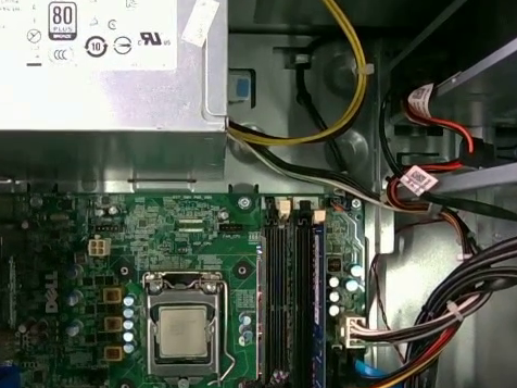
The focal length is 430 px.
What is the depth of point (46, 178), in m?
0.28
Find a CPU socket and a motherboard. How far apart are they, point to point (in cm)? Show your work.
CPU socket: at (187, 302), depth ≈ 27.2 cm
Motherboard: at (153, 302), depth ≈ 27.1 cm
Difference in the image plane ≈ 2.1 cm
Depth difference = 27.2 - 27.1 = 0.1 cm
Distance = √(difference in the image plane² + depth difference²) = √(2.1² + 0.1²) = 2.1 cm
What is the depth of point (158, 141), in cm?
15.3
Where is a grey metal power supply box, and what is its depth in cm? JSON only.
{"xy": [49, 71], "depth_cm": 13.3}
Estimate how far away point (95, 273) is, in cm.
27.5
